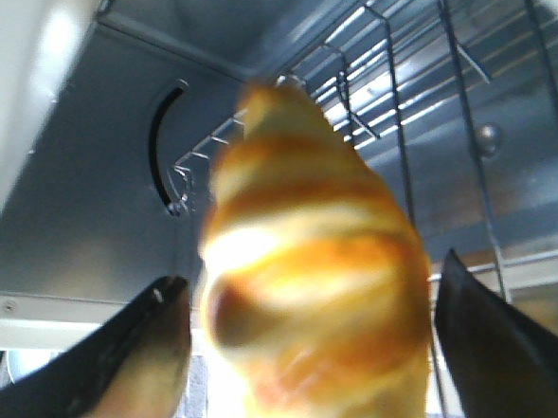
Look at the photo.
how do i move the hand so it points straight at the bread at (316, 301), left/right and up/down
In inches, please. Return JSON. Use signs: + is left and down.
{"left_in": 0.0, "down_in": -0.1}
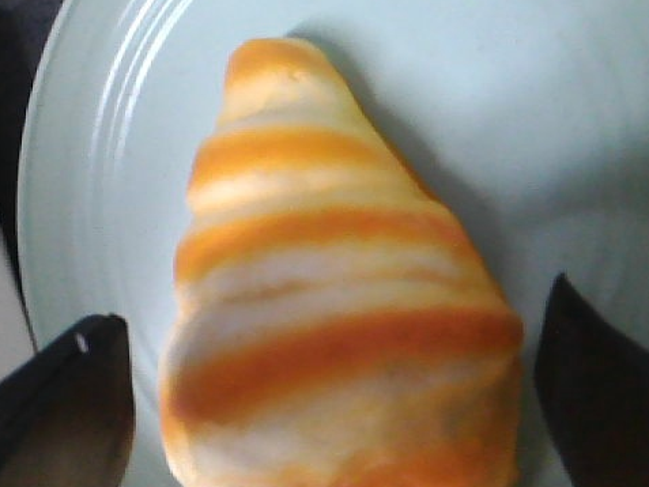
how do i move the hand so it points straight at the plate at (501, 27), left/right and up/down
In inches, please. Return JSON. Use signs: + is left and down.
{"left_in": -1.6, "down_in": -1.9}
